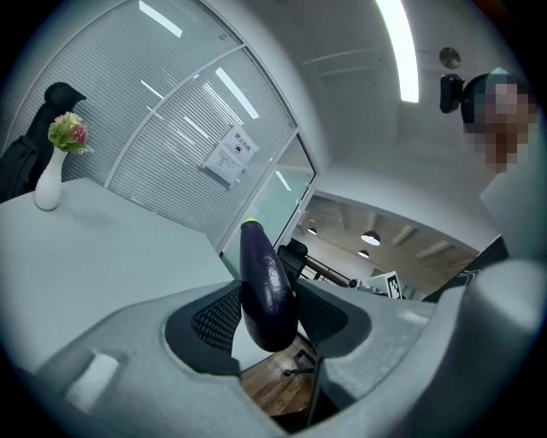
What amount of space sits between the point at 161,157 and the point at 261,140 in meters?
0.952

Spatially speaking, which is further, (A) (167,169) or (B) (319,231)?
(B) (319,231)

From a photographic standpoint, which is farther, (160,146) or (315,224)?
(315,224)

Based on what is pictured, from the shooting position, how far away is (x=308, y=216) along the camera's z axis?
6.619 meters

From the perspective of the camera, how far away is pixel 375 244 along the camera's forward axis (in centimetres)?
299.8

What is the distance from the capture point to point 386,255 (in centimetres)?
520.3

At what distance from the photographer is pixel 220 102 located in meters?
0.832

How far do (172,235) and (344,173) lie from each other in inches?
105.99

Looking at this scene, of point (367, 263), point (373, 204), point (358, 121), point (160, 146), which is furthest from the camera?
point (367, 263)

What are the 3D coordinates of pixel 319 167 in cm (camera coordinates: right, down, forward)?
(84.7, -92.1, 219.1)

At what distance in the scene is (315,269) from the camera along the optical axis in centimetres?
183.5

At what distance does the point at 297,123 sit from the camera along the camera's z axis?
1459 millimetres

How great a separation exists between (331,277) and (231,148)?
2056 mm

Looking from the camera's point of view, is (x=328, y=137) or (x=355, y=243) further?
(x=355, y=243)

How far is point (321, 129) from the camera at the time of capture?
1.906 meters

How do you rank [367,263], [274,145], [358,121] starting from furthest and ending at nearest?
[367,263]
[358,121]
[274,145]

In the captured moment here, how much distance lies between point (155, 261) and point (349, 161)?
10.057 ft

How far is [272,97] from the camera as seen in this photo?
3.713 ft

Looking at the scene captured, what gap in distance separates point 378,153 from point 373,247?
5448mm

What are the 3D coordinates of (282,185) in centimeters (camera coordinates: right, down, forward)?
(17.3, -57.7, 224.4)

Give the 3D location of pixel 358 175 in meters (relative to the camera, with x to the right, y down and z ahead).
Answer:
(1.564, -0.765, 2.043)

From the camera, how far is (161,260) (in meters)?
0.432

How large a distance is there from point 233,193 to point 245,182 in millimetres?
176
